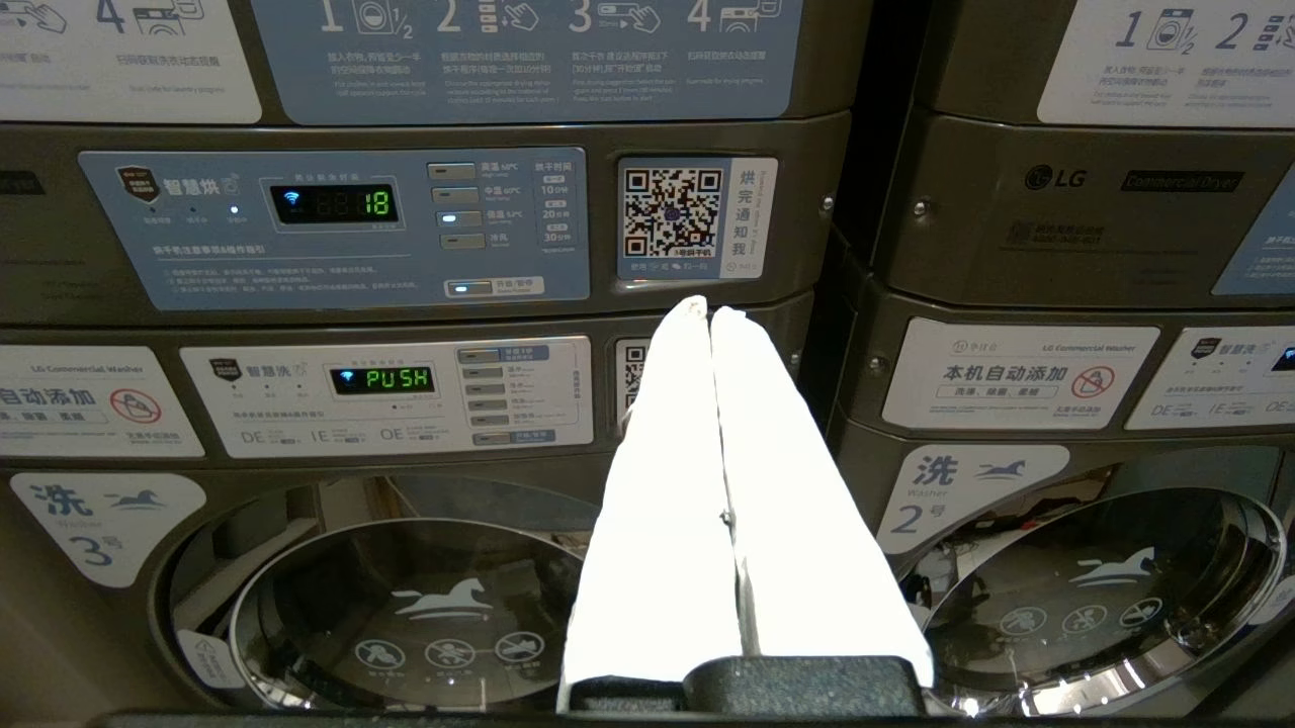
> Give the display's coordinates in the camera frame, in cm, with axes x right, y down, z forward.
(-19.7, -9.7, 38.3)
> in camera coordinates (x right, y down, z forward), what is the position of the QR label? use cm.
(1.5, -11.0, 41.1)
